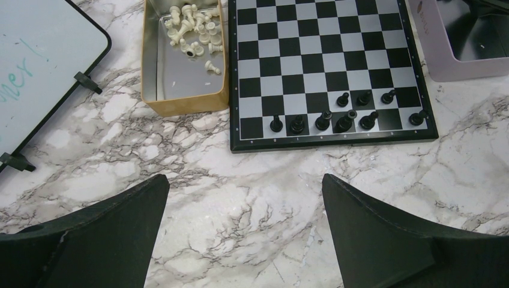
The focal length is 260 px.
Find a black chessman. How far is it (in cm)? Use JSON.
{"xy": [366, 123], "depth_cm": 34.8}
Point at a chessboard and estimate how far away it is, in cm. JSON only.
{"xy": [328, 85], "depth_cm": 37.4}
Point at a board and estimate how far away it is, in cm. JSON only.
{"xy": [55, 44], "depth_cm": 36.6}
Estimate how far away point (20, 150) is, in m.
0.396
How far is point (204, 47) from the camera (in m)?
0.421
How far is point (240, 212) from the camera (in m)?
0.351
